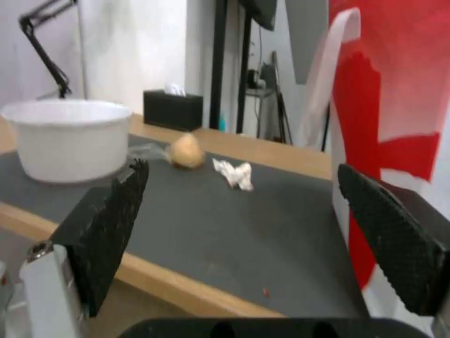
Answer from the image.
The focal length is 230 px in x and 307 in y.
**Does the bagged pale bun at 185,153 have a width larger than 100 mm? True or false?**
False

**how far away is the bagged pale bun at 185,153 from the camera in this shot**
0.537 m

